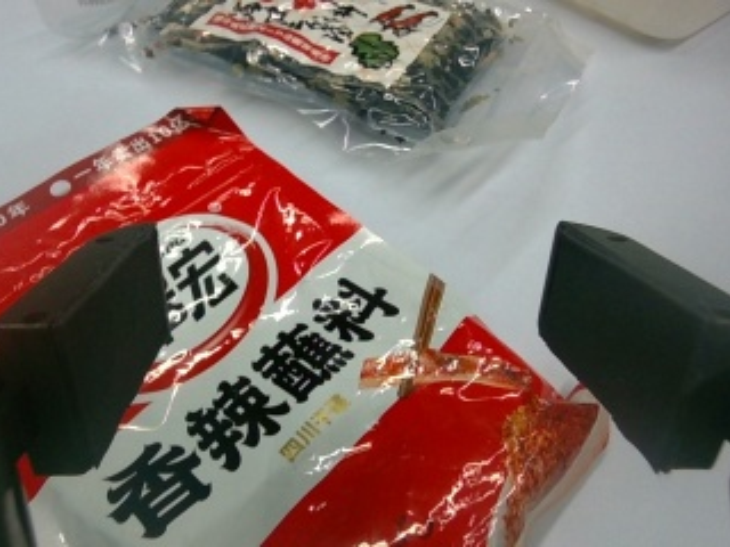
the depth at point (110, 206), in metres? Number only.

0.187

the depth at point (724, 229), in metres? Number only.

0.236

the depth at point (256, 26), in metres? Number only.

0.261

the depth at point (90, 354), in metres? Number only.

0.070

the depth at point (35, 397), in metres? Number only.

0.065

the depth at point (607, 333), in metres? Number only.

0.088

